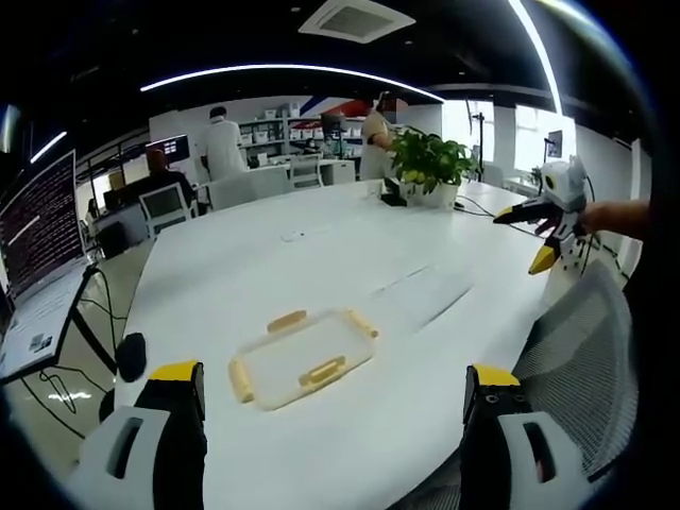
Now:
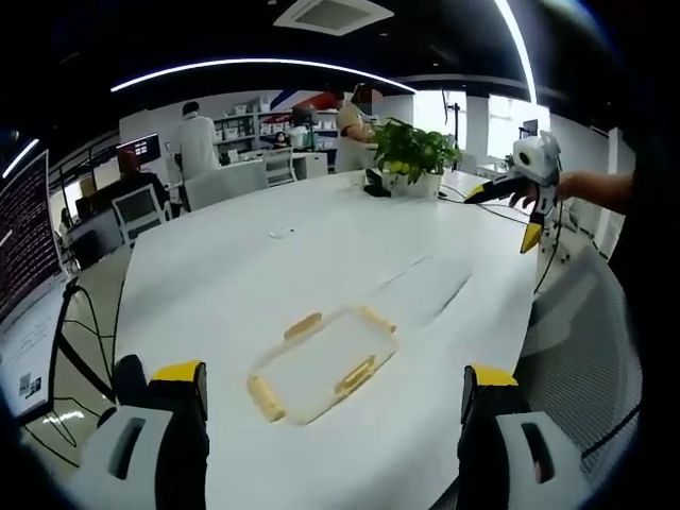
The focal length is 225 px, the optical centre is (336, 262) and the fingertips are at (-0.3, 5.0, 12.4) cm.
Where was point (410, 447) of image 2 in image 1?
[371, 448]
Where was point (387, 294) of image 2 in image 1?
[380, 300]
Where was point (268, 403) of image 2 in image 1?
[241, 385]
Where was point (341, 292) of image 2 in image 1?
[335, 295]
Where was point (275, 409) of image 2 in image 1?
[246, 392]
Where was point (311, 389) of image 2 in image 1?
[283, 379]
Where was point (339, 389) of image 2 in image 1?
[305, 382]
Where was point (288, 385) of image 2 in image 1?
[264, 373]
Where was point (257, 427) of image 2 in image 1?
[228, 406]
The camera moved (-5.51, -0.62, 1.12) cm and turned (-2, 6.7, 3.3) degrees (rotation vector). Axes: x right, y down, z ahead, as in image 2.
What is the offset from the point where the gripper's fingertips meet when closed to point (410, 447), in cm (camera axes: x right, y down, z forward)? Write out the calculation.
Same point in image 1: (371, 448)
Lens distortion: too large to triangulate
Estimated depth ≈ 16.0 cm
Right of the camera ≈ 7.5 cm
Down from the camera ≈ 18.7 cm
From the fingertips = (right, down, depth) - fingertips = (7.5, 18.7, 16.0) - (-0.3, 5.0, 12.4) = (7.8, 13.7, 3.6) cm
Between the fingers? no
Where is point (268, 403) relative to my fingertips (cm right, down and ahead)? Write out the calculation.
Same point in image 1: (241, 385)
Lens distortion: too large to triangulate
Estimated depth ≈ 20.9 cm
Right of the camera ≈ -7.6 cm
Down from the camera ≈ 15.8 cm
From the fingertips = (right, down, depth) - fingertips = (-7.6, 15.8, 20.9) - (-0.3, 5.0, 12.4) = (-7.3, 10.8, 8.5) cm
Between the fingers? no
